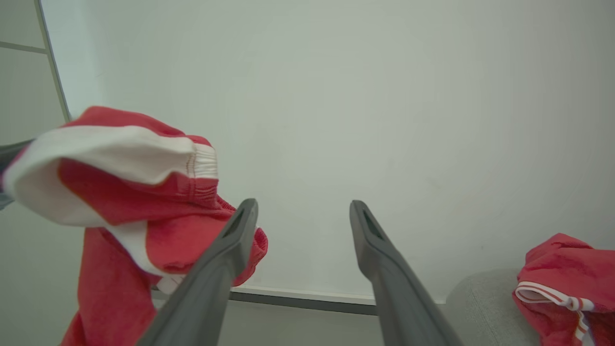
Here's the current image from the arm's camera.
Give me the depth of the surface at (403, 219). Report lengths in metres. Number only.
0.624
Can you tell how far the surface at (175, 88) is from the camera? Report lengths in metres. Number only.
0.680
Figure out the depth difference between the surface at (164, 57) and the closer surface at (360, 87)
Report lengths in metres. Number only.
0.101
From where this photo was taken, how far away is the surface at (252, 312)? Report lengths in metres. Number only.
0.815
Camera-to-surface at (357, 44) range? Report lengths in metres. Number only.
0.530
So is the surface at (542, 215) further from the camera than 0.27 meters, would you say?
yes
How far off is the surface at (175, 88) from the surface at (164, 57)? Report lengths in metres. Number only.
0.087
